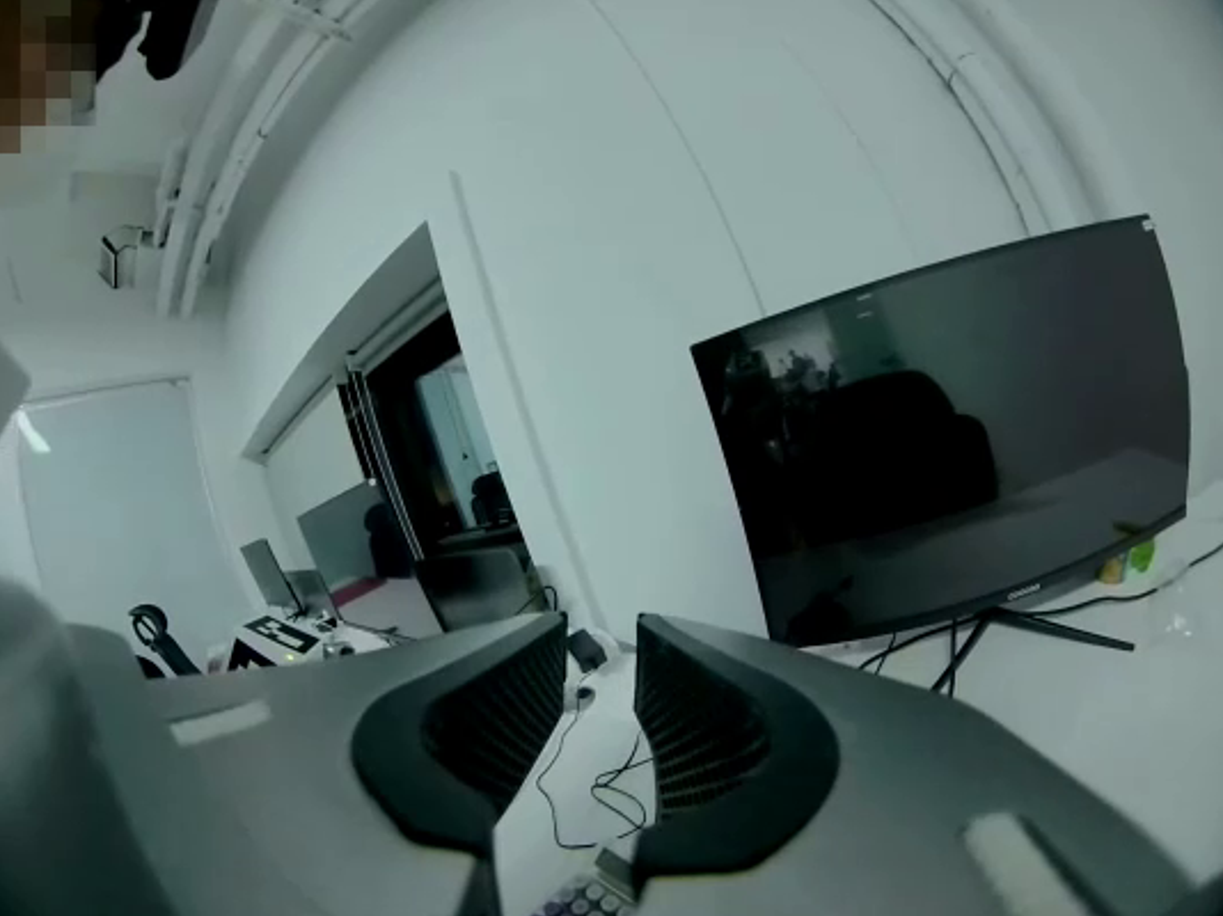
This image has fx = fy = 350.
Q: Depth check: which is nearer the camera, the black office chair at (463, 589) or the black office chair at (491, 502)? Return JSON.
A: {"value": "black office chair at (463, 589)"}
